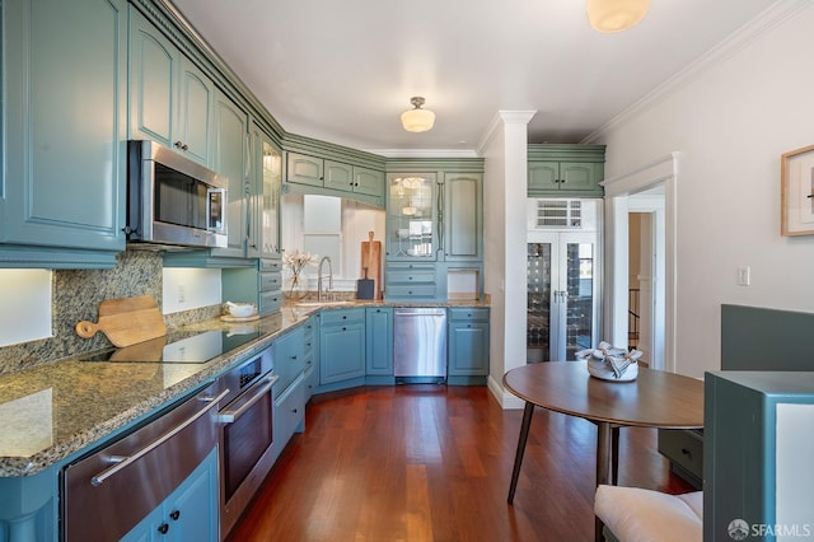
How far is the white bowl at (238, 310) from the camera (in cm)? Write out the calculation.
Endpoints: (223, 309), (256, 311)
Physical size ≈ 23.2 cm
Size in the image = sqrt((256 - 223)^2 + (311 - 309)^2) = 33 px
Focal length ≈ 400 px
Depth = focal length * physical size / size in the image = 400 * 23.2 / 33 = 281.2 cm
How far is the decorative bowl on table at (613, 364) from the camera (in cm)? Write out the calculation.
Endpoints: (575, 354), (638, 369)
Physical size ≈ 31.7 cm
Size in the image = sqrt((638 - 575)^2 + (369 - 354)^2) = 65 px
Depth = focal length * physical size / size in the image = 400 * 31.7 / 65 = 195.1 cm
